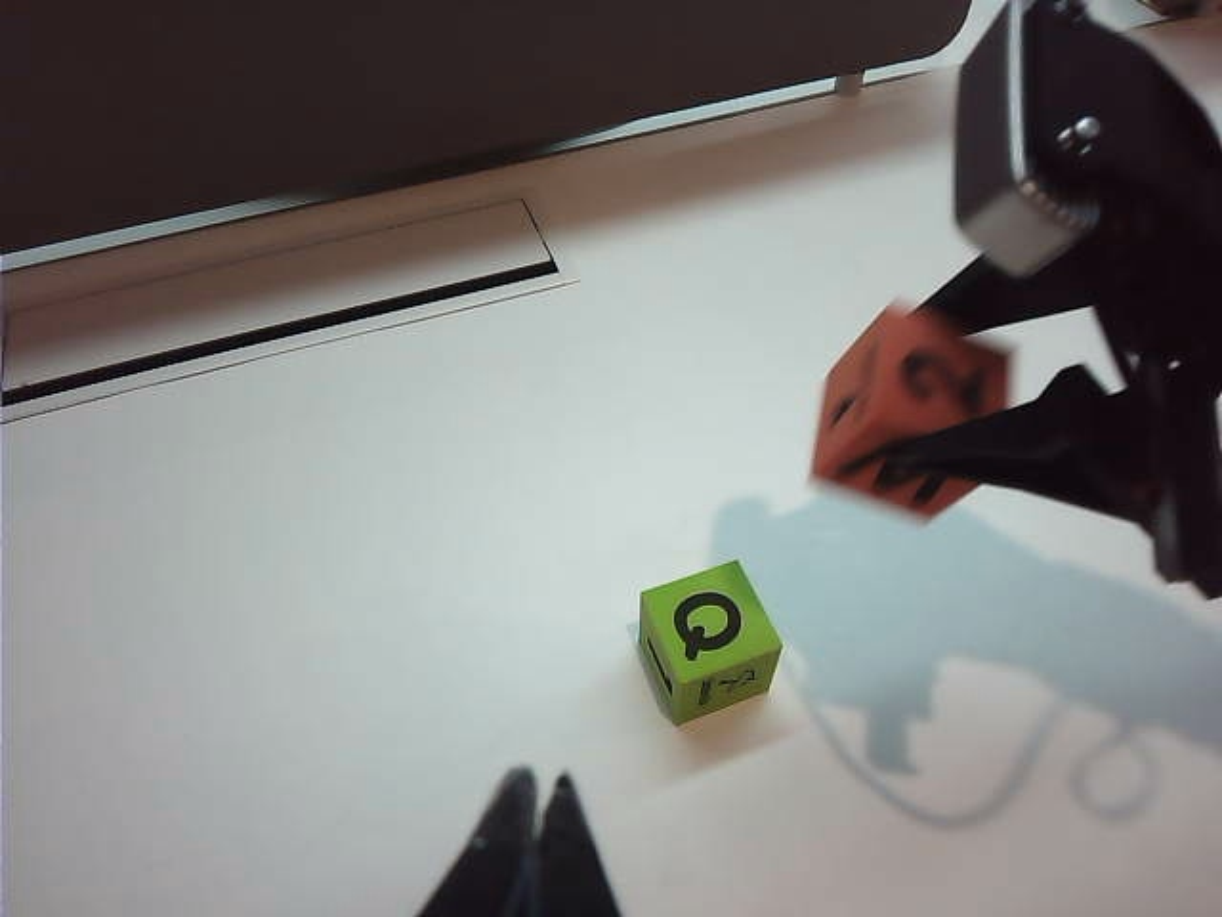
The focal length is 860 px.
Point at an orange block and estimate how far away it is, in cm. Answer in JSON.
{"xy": [909, 377], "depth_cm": 29.9}
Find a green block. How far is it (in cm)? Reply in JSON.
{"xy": [711, 644], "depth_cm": 40.1}
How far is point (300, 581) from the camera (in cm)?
48.3
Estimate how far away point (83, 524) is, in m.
0.509
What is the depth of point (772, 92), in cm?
79.8
